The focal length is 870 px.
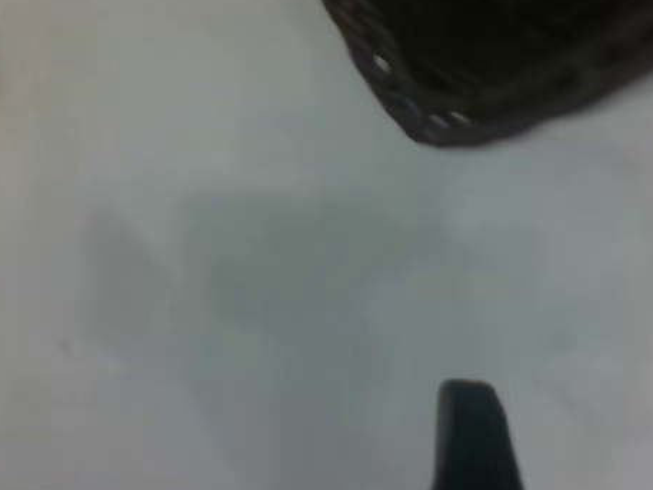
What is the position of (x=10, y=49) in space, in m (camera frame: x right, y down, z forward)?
(-0.167, -0.104, 0.460)

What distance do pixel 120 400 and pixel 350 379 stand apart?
0.142 metres

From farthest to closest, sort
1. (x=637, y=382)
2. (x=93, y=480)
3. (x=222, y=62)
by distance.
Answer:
(x=93, y=480), (x=222, y=62), (x=637, y=382)

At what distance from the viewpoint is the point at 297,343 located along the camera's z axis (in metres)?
0.396

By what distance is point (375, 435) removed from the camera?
0.383 metres

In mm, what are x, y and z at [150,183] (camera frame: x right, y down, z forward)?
(-86, -30, 426)

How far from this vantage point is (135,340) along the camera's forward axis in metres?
0.448

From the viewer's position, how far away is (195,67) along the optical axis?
0.401 metres

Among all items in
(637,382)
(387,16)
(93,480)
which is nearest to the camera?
(387,16)

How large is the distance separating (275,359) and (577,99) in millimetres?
225

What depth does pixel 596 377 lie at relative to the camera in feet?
1.082

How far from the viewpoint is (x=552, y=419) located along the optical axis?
341 millimetres

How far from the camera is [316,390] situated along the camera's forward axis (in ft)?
1.295

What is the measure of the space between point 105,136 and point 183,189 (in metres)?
0.055

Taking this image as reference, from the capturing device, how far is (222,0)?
389mm

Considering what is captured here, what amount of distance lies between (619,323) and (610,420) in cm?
3.8

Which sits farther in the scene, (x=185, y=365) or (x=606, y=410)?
(x=185, y=365)

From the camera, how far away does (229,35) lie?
0.389 meters

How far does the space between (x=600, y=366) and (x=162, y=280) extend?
0.213 metres

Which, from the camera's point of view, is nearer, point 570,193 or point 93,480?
point 570,193

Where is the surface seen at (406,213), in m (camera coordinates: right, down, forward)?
(0.033, -0.013, 0.359)

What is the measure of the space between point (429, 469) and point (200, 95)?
0.196 m
